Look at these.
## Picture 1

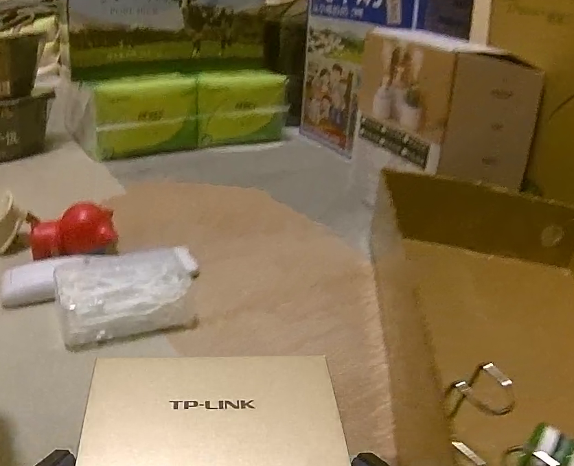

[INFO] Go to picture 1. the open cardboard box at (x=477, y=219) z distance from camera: 44.0 cm.
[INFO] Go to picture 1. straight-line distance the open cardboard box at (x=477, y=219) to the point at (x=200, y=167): 31.3 cm.
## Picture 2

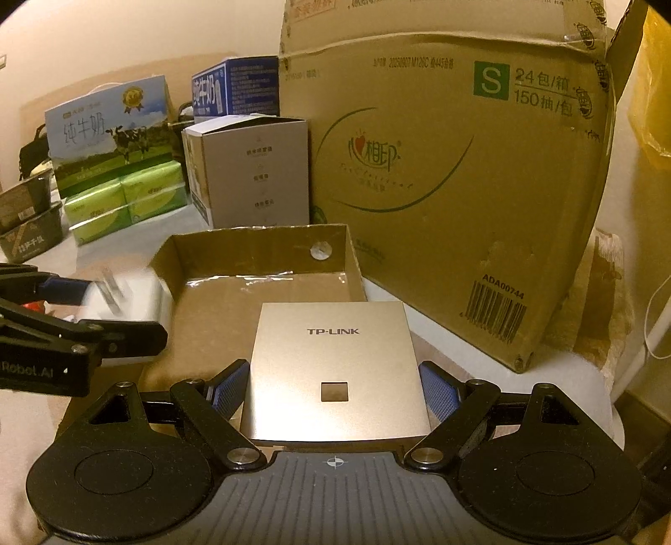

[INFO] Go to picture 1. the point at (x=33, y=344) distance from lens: 28.1 cm.
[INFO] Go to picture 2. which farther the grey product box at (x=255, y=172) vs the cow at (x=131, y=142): The cow.
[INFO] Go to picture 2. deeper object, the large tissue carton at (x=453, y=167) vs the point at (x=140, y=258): The point at (x=140, y=258).
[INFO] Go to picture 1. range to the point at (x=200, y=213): 47.1 cm.
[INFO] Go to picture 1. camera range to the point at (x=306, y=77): 72.3 cm.
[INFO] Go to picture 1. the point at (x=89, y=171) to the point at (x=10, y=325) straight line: 29.9 cm.
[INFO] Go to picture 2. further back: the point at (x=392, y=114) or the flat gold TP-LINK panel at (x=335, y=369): The point at (x=392, y=114).
